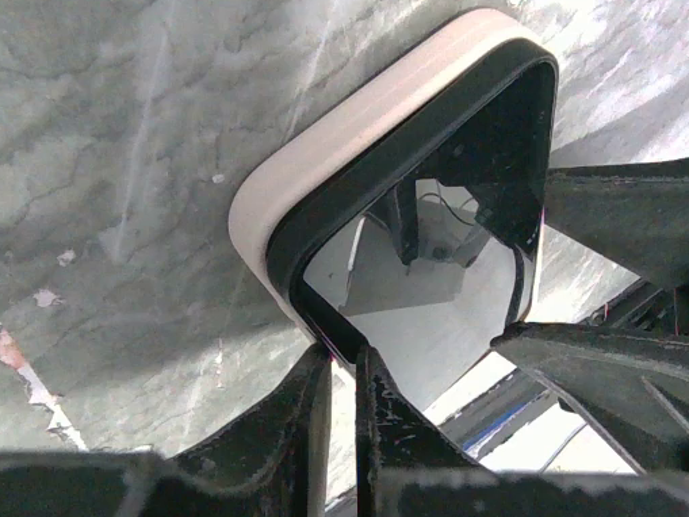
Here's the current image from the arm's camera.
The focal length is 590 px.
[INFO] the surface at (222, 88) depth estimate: 10 cm
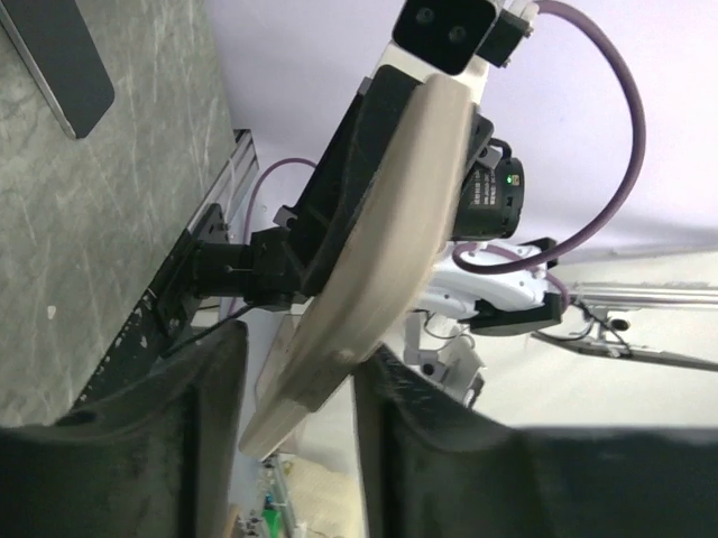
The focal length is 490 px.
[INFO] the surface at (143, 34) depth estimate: 45 cm
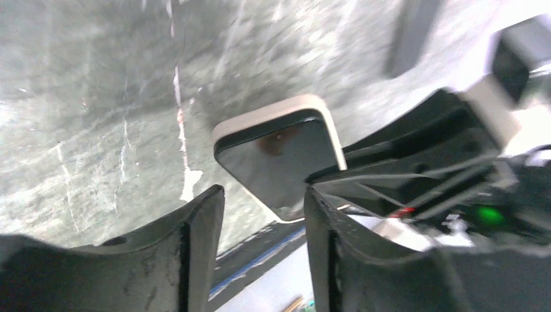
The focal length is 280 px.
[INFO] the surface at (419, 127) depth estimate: 21 cm
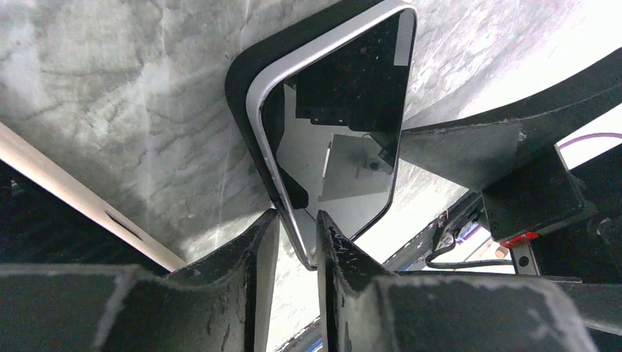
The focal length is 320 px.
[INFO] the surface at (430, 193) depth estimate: 30 cm
